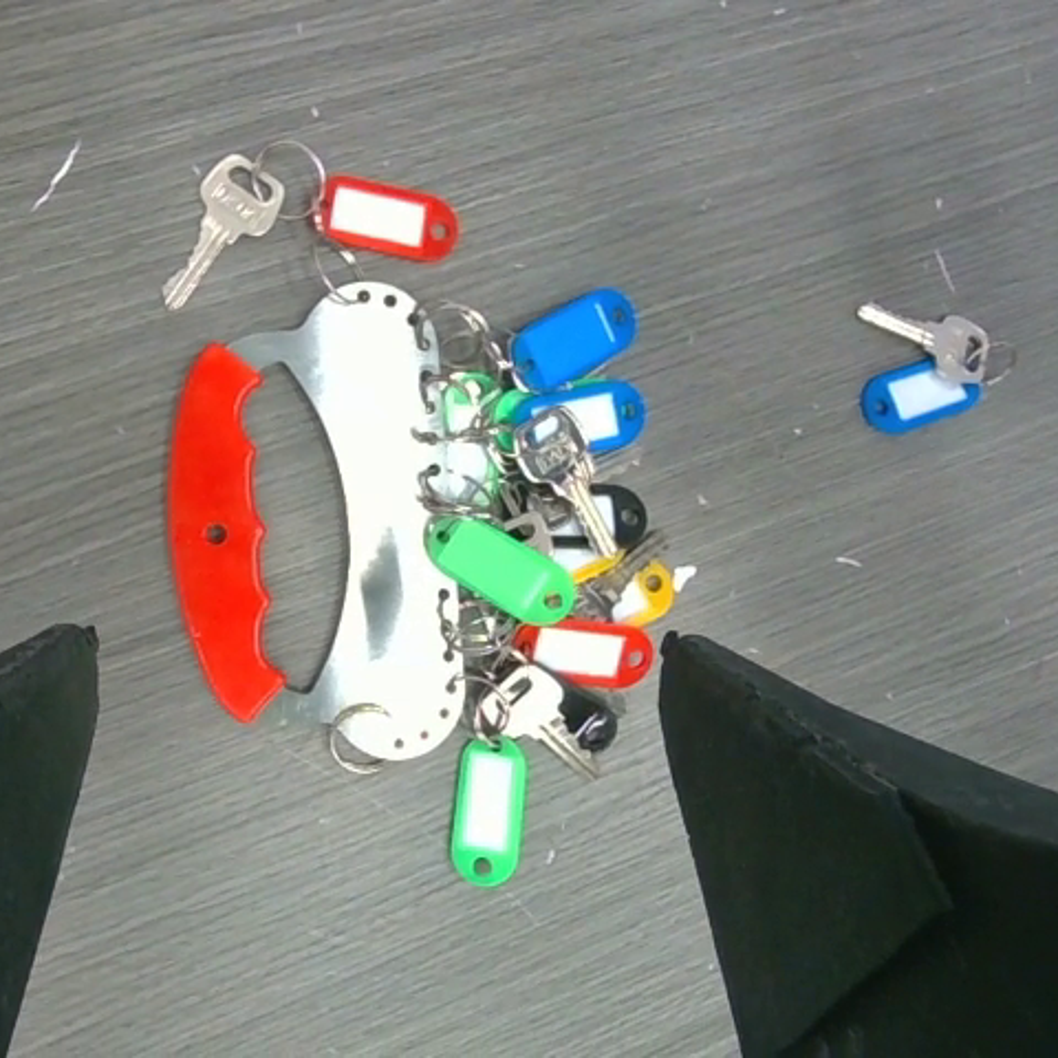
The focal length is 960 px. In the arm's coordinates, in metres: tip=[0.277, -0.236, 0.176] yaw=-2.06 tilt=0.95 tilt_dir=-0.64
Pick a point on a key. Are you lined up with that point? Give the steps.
Key: pixel (239, 214)
Where the gripper would land if lowered straight down: (282, 619)
Offset right in the picture ~ -0.015 m
Offset up in the picture ~ 0.127 m
Picture right, in the arm's axes = (cos(yaw), sin(yaw)) = (cos(-2.06), sin(-2.06)) = (-0.470, -0.883)
Picture up, in the arm's axes = (-sin(yaw), cos(yaw)) = (0.883, -0.470)
Move = offset right * picture right + offset up * picture up = -0.015 * (-0.470, -0.883) + 0.127 * (0.883, -0.470) = (0.119, -0.046) m
Target = tip + move = (0.277, -0.236) + (0.119, -0.046) = (0.396, -0.282) m
Distance to move = sqrt(0.119**2 + (-0.046)**2) = 0.128 m
Lined up (within 0.02 m)? 0.128 >= 0.02, so no
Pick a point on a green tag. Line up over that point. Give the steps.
Green tag: pixel (492, 770)
Where the gripper would land if lowered straight down: (282, 619)
Offset right in the picture ~ 0.067 m
Offset up in the picture ~ -0.049 m
Picture right, in the arm's axes = (cos(yaw), sin(yaw)) = (cos(-2.06), sin(-2.06)) = (-0.470, -0.883)
Picture up, in the arm's axes = (-sin(yaw), cos(yaw)) = (0.883, -0.470)
Move = offset right * picture right + offset up * picture up = 0.067 * (-0.470, -0.883) + (-0.049) * (0.883, -0.470) = (-0.075, -0.036) m
Target = tip + move = (0.277, -0.236) + (-0.075, -0.036) = (0.202, -0.272) m
Distance to move = sqrt((-0.075)**2 + (-0.036)**2) = 0.083 m
Lined up already (within 0.02 m)? 0.083 >= 0.02, so no
